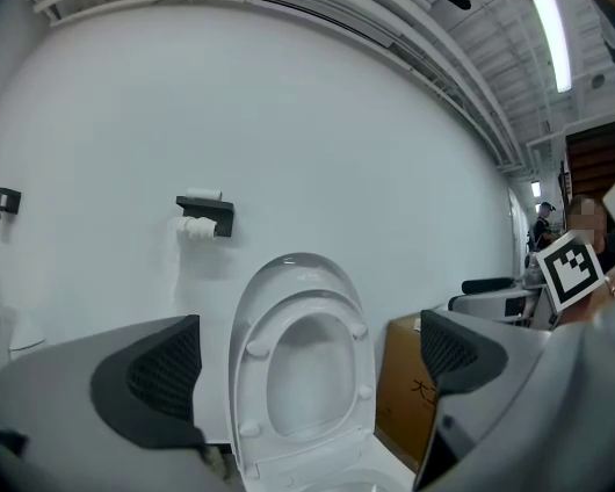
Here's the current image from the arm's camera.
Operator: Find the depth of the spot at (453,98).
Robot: About 43.5 inches
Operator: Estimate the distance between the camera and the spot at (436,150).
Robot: About 40.9 inches
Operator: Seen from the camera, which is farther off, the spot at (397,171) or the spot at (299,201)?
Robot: The spot at (397,171)
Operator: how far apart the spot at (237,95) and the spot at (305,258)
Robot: About 28.3 inches
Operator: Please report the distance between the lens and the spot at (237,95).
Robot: About 21.9 inches
